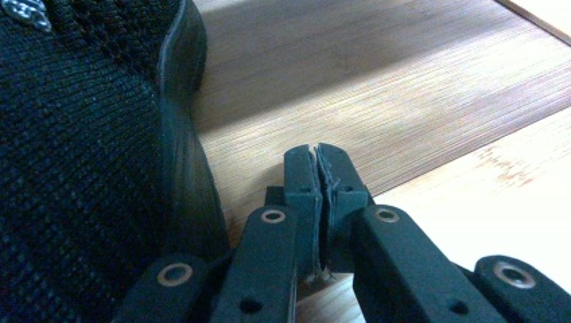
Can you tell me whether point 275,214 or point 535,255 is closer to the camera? point 275,214
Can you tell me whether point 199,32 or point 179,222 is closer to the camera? point 179,222
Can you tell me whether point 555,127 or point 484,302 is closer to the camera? point 484,302
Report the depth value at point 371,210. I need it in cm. approximately 7.1 cm
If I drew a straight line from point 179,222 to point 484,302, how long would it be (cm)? approximately 7.4 cm
